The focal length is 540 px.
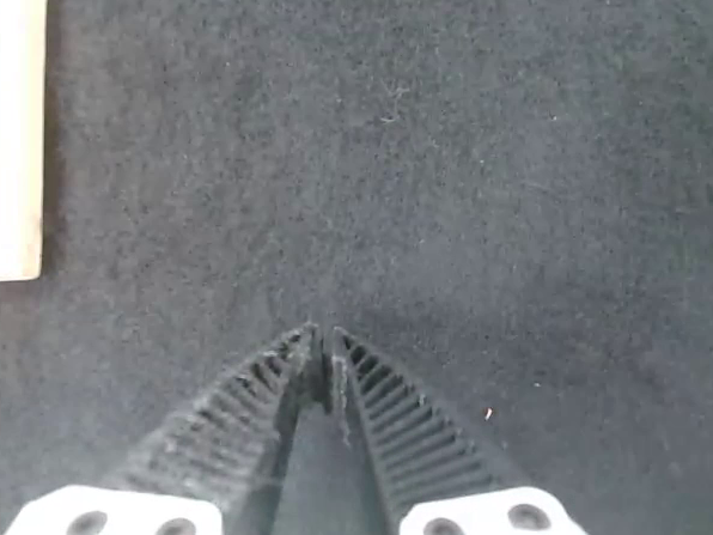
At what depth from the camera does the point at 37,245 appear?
0.151 meters

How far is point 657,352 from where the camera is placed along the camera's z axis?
6.15 inches

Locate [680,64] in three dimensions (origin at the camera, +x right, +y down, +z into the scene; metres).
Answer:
(0.094, -0.059, 0.157)

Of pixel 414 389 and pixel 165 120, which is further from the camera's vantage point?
pixel 165 120

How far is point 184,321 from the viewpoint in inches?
6.07

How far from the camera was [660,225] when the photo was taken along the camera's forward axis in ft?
0.513

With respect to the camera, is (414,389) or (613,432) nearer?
(414,389)

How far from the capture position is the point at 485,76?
0.156m

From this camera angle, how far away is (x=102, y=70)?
154 mm

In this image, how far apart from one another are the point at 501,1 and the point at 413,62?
3.1cm

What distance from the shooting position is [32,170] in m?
0.151

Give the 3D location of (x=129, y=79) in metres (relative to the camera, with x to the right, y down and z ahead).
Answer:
(-0.064, -0.053, 0.154)

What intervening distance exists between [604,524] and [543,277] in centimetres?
7.2

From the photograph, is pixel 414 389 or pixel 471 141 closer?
pixel 414 389

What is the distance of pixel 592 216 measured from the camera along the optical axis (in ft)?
0.512

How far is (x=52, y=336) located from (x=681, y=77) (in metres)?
0.194

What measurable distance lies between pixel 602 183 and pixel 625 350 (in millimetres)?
48

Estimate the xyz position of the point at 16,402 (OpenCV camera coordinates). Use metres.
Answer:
(-0.094, 0.037, 0.152)

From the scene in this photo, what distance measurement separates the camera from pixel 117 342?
0.153 metres

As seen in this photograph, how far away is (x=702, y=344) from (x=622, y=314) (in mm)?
25

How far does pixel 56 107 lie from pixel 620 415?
0.182 metres
